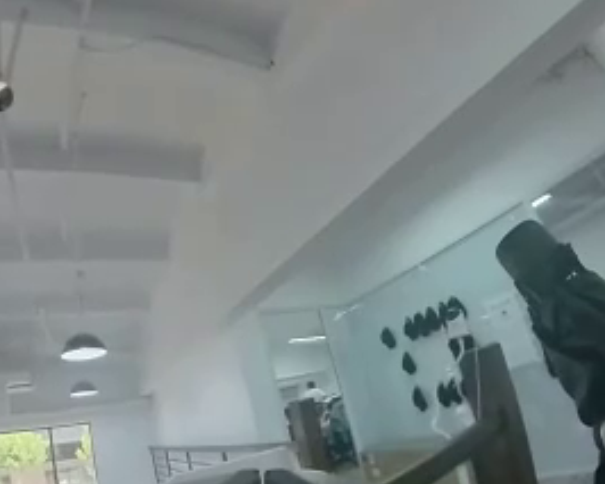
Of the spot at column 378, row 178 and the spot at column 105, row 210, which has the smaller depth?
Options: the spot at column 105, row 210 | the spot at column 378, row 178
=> the spot at column 378, row 178
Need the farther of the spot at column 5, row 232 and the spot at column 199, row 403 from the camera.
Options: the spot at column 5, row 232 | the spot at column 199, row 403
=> the spot at column 199, row 403
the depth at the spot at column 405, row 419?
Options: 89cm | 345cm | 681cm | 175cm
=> 345cm
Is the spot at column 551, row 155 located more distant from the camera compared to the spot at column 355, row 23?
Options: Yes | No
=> Yes
